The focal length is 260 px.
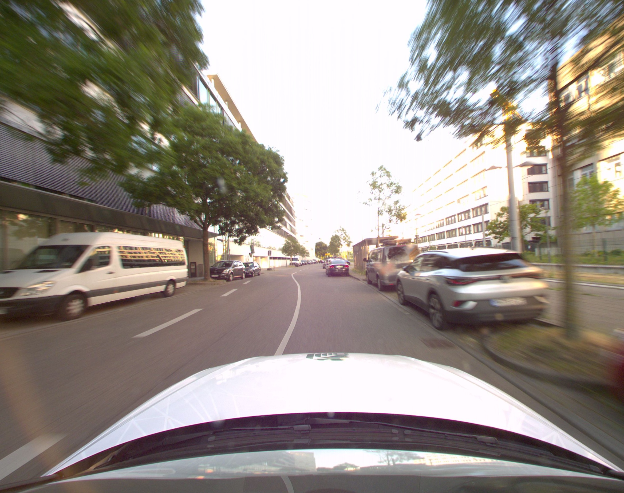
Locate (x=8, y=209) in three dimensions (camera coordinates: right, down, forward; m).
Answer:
(-11.43, -1.37, 10.45)

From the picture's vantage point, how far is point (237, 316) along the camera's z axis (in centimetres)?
704

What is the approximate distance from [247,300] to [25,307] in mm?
5543

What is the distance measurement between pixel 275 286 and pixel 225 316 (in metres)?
7.99

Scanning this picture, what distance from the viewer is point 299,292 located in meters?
11.5

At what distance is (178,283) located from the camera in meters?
12.4

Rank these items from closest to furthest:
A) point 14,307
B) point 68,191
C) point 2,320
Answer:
point 14,307 < point 2,320 < point 68,191

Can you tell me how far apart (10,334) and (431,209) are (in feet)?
254

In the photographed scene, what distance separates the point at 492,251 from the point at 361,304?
422cm

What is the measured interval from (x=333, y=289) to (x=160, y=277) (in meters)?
7.47

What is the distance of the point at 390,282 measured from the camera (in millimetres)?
10351

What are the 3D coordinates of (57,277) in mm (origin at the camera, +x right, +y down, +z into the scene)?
(-6608, 809, 7077)

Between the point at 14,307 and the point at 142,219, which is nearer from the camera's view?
the point at 14,307

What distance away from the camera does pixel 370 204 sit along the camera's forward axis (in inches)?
632

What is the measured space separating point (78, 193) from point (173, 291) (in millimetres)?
6833

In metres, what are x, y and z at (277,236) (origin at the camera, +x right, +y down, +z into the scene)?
(-8.07, -2.33, 63.61)

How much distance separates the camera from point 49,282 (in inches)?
272

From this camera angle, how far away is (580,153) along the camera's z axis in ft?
11.0

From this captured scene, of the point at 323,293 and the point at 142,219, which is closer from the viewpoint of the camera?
the point at 323,293

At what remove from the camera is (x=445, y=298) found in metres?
4.66

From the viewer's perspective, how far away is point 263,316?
22.7ft

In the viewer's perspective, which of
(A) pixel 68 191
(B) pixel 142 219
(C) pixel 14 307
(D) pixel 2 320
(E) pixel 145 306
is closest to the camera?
(C) pixel 14 307
